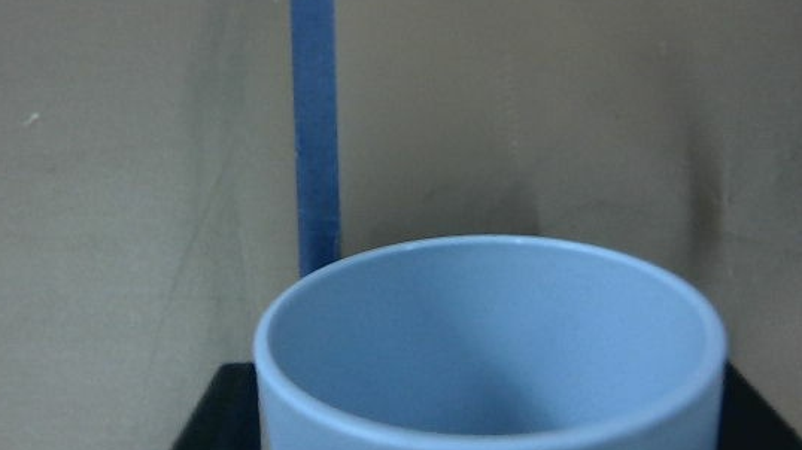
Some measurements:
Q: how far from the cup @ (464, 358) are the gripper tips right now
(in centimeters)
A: 1.1
